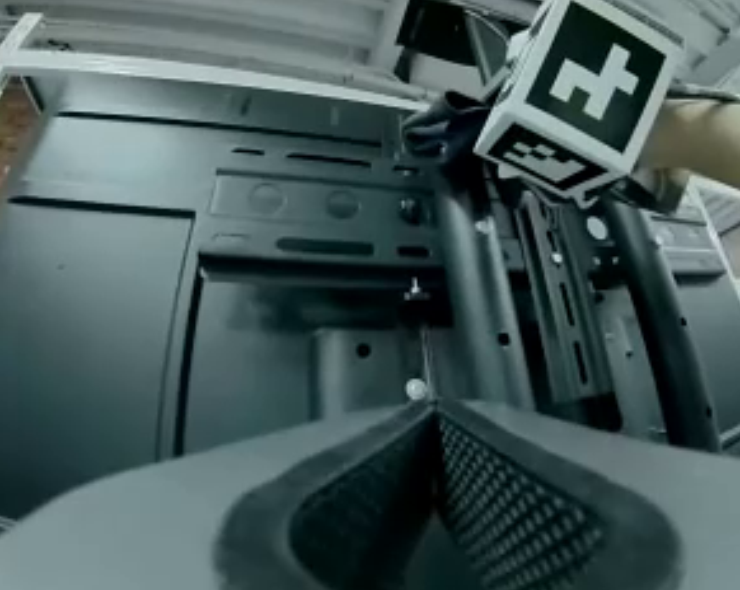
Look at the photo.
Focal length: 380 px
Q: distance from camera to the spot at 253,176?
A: 32.9 centimeters
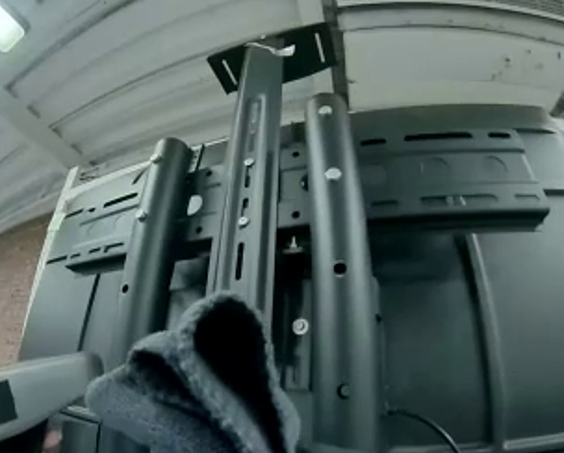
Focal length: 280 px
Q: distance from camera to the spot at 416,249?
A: 33.8 centimeters
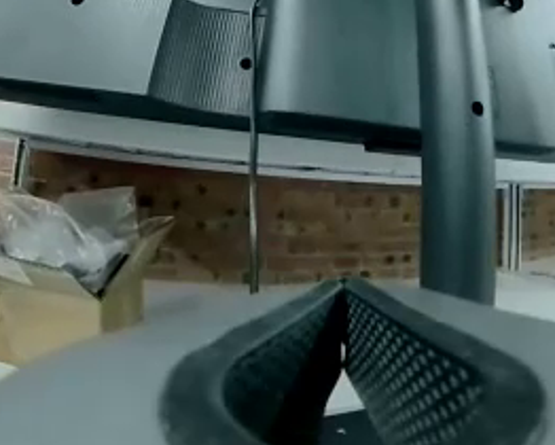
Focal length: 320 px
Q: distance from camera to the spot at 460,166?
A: 17.2 centimeters
